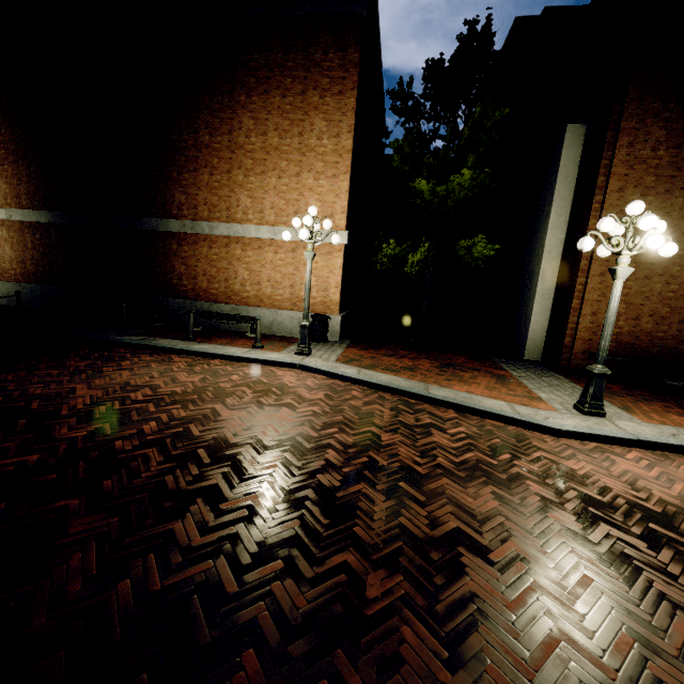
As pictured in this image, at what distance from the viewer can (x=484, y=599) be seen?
2.46 meters

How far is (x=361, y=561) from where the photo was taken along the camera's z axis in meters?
2.69

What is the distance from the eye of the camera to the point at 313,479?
12.3ft

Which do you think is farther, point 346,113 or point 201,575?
point 346,113

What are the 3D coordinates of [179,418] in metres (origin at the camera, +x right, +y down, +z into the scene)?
(-2.35, 1.10, 4.93)

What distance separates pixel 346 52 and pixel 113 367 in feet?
34.6

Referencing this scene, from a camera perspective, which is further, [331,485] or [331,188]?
[331,188]

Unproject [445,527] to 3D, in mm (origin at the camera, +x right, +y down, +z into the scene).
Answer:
(953, 1713, 3160)

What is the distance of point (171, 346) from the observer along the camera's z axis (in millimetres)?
8508

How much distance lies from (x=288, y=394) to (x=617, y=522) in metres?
4.79

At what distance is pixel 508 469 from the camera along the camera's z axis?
4.30 metres

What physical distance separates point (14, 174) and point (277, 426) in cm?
1488

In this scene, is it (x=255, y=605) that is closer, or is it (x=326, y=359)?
(x=255, y=605)

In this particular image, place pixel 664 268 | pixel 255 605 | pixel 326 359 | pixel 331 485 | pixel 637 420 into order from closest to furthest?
pixel 255 605 → pixel 331 485 → pixel 637 420 → pixel 326 359 → pixel 664 268

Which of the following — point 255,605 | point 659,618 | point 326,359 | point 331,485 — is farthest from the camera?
point 326,359

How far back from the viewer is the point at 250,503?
3.25 metres

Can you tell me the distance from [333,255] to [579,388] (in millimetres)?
7558

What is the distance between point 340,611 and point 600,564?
226 cm

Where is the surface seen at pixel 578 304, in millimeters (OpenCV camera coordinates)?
(7111, -1140, 10273)

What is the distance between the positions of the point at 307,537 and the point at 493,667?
150cm

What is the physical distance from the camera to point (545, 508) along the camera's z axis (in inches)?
141

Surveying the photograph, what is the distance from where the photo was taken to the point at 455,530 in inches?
123

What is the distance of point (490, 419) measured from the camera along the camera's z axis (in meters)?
5.91
